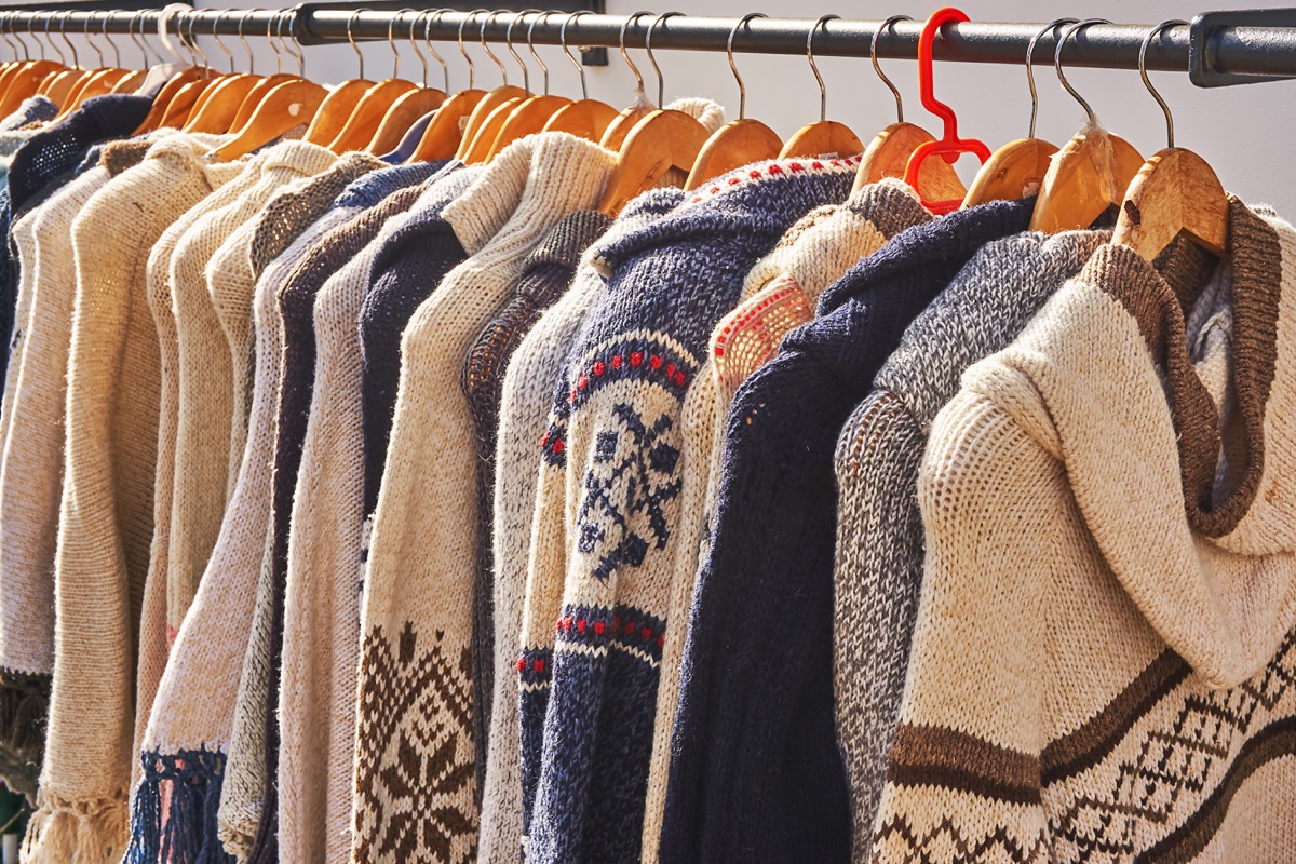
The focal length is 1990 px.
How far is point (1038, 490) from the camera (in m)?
1.16
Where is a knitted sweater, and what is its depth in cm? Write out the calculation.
Pixel: (894, 485)
Edges: (853, 858), (998, 241)
Apparent span = √((998 - 853)² + (858 - 241)²) = 634 px
True span ≈ 38.0 cm
Depth = focal length · true span / apparent span = 1990 · 38.0 / 634 = 119.3 cm
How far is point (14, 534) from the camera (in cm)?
189.2
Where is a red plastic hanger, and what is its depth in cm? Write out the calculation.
Pixel: (941, 110)
Edges: (935, 12), (944, 212)
Apparent span = √((944 - 935)² + (212 - 12)²) = 200 px
True span ≈ 14.9 cm
Depth = focal length · true span / apparent span = 1990 · 14.9 / 200 = 148.3 cm
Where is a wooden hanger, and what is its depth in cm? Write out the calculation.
Pixel: (1172, 192)
Edges: (1156, 26), (1174, 239)
Apparent span = √((1174 - 1156)² + (239 - 26)²) = 214 px
True span ≈ 14.0 cm
Depth = focal length · true span / apparent span = 1990 · 14.0 / 214 = 130.2 cm
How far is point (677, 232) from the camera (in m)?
1.34
